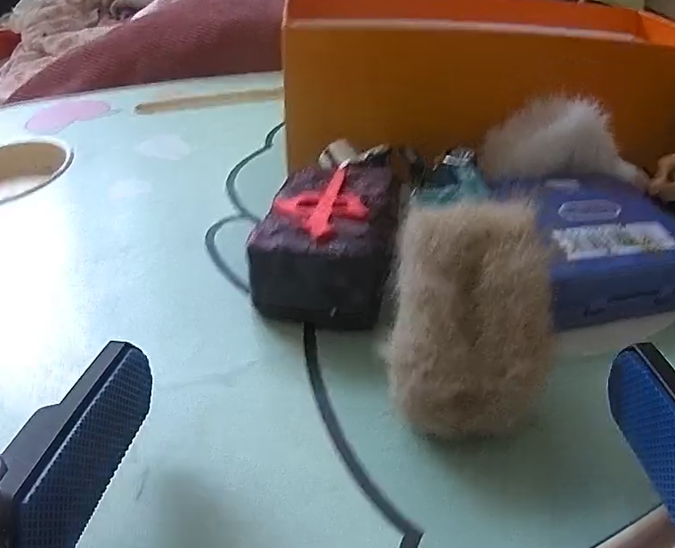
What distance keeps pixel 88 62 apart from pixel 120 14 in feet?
2.37

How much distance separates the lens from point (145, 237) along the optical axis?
7.63 inches

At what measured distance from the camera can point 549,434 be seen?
123 millimetres

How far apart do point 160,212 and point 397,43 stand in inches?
4.42

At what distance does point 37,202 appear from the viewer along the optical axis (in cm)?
21.5

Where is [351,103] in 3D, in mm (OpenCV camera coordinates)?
(5, -64, 200)

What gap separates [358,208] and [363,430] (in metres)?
0.06

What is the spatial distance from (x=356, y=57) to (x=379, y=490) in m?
0.15

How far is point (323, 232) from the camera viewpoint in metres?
0.15

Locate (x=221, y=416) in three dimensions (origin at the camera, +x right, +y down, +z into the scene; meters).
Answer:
(-0.029, 0.036, 0.131)

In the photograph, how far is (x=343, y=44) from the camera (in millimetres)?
187

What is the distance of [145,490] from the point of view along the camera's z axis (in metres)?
0.11

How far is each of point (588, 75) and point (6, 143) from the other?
30.2cm

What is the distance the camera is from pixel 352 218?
154 millimetres

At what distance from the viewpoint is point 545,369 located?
0.11m

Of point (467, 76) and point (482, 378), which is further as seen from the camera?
point (467, 76)

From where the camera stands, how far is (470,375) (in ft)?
0.36

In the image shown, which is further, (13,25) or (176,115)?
(13,25)

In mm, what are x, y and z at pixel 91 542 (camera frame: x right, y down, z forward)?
(-53, 59, 100)

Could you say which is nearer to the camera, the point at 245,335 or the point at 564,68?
the point at 245,335

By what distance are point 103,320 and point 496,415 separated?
0.12 metres

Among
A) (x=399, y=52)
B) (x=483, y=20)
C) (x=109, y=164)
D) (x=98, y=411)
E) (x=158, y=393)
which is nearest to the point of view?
(x=98, y=411)

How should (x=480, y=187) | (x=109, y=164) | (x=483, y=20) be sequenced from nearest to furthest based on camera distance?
(x=480, y=187) < (x=109, y=164) < (x=483, y=20)
